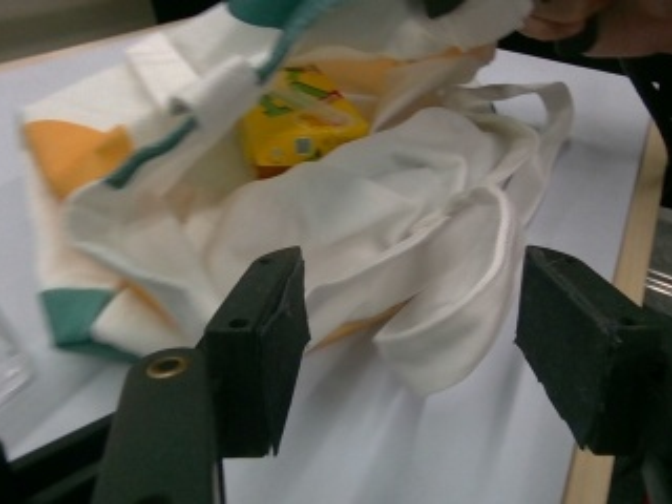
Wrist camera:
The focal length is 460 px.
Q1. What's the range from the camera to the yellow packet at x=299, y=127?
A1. About 0.250m from the camera.

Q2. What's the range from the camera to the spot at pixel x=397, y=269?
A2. About 0.188m from the camera.

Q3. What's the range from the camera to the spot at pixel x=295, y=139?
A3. About 0.248m from the camera.

